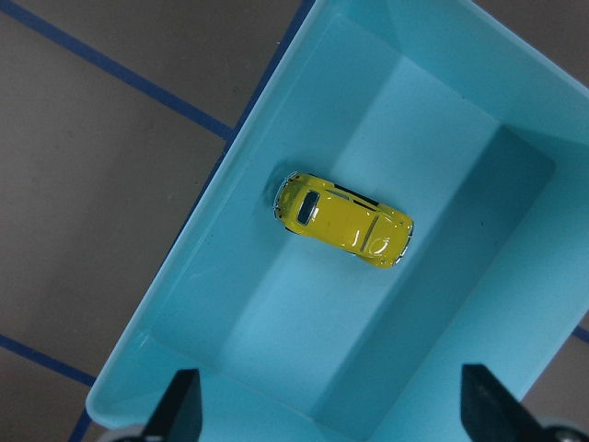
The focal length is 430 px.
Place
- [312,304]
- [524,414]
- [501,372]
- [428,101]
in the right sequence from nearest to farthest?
[524,414], [501,372], [428,101], [312,304]

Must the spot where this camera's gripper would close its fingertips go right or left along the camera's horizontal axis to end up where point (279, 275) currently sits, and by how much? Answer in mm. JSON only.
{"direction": "left", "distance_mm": 28}

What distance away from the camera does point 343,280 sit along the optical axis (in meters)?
0.36

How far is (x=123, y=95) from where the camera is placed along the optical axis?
0.32 m

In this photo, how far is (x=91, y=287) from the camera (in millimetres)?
346

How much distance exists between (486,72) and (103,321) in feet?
1.13

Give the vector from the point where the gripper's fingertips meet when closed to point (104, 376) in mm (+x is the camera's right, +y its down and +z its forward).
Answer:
(-129, 35, 96)

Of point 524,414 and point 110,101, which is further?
point 110,101

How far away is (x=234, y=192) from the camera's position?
1.105ft

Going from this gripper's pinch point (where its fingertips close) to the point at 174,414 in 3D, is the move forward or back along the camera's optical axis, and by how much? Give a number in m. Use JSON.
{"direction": "back", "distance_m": 0.045}

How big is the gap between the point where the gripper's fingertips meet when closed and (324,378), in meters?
0.23

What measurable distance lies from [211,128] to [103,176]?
0.302 ft

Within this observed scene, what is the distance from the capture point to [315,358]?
0.37 meters

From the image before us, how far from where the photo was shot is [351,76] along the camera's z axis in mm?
327

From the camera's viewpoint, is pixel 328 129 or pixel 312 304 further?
pixel 312 304

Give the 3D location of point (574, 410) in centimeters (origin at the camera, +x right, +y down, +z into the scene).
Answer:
(25.5, 17.8, 39.1)

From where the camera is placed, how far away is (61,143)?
1.065 feet

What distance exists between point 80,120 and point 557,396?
47.2 cm

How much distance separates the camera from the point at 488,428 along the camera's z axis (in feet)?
0.41

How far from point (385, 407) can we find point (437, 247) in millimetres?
152

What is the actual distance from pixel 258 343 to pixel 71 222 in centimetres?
18.0

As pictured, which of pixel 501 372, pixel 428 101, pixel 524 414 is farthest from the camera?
pixel 428 101

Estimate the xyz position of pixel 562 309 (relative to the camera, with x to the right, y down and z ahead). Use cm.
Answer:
(17.8, 6.2, 28.7)

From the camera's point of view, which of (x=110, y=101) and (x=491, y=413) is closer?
(x=491, y=413)

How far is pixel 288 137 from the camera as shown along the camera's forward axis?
0.33m

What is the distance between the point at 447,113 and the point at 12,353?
407 mm

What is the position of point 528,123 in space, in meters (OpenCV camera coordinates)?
(0.170, -0.070, 0.315)
